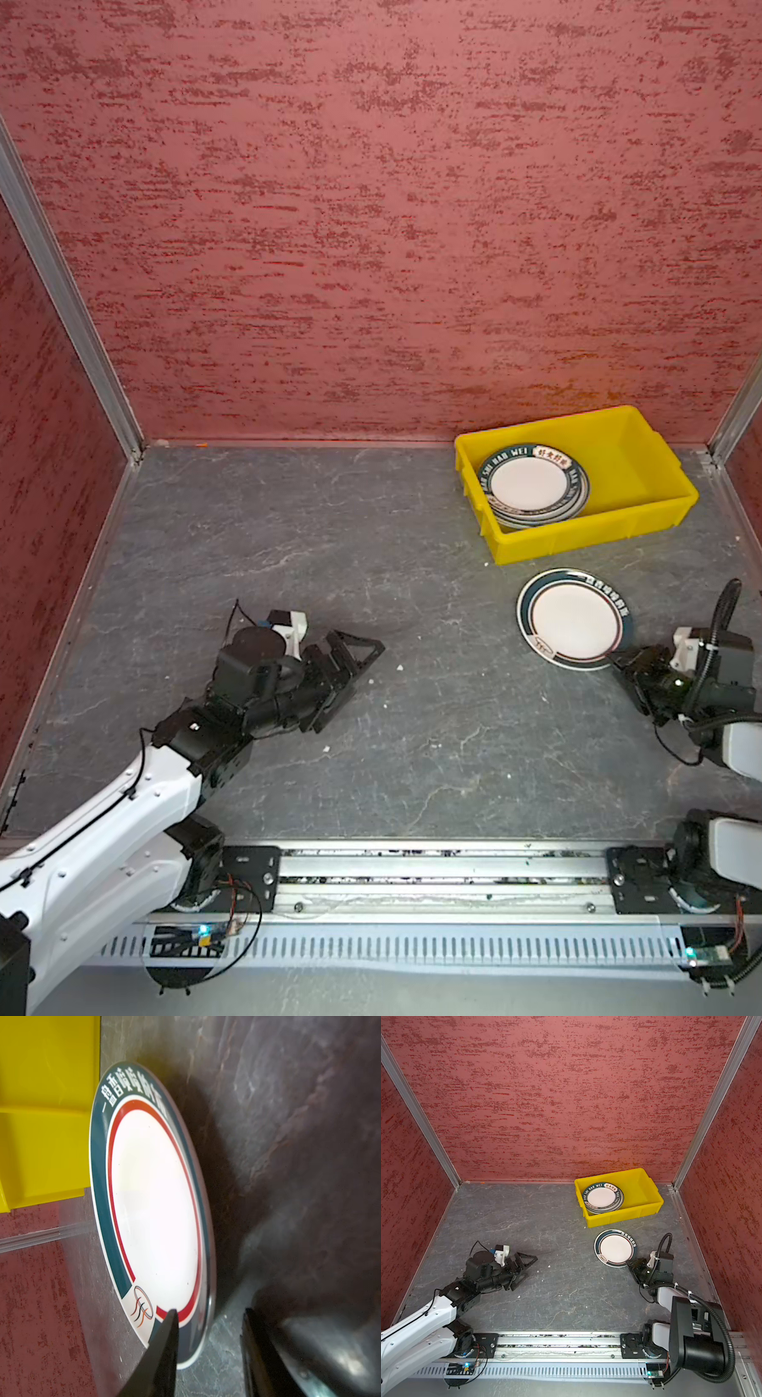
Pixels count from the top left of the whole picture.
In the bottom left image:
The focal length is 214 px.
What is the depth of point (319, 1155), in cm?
6.4
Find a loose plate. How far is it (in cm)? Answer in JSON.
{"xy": [153, 1200], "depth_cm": 14.2}
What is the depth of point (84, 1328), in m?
0.69
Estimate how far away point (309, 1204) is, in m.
0.07
